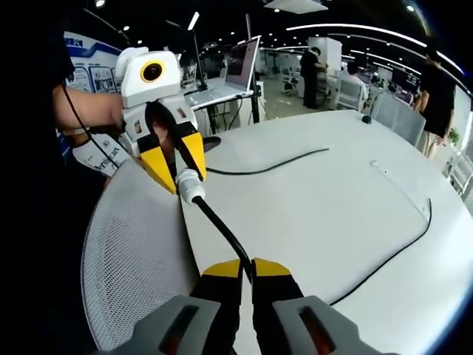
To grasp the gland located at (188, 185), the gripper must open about 21 mm.
